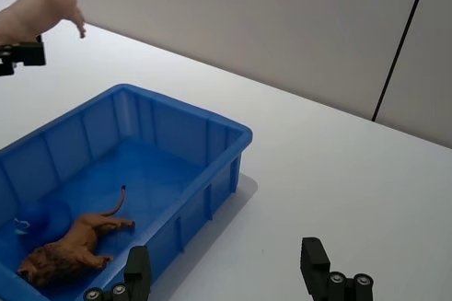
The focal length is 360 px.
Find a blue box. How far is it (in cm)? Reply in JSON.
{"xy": [174, 152], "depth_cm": 43.4}
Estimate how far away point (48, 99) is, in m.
0.538
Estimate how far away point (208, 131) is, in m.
0.386
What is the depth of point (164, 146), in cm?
43.9
